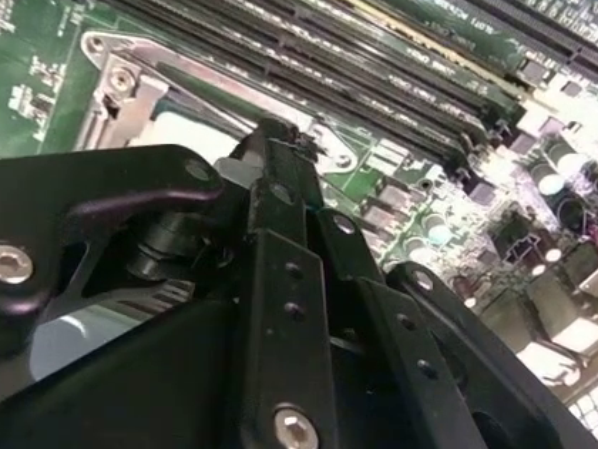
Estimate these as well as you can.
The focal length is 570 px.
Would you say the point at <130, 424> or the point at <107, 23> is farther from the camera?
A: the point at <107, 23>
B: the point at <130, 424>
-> A
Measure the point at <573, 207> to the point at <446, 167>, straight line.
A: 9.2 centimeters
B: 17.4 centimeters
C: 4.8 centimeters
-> C
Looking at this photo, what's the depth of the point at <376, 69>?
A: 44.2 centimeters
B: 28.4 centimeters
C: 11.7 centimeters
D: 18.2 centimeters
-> D
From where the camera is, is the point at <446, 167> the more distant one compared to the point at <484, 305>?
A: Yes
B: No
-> B
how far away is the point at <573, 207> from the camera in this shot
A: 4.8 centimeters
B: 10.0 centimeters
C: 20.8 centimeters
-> C
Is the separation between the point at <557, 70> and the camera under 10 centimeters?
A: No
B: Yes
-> A
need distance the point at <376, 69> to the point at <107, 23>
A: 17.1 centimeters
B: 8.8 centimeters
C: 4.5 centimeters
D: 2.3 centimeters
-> B
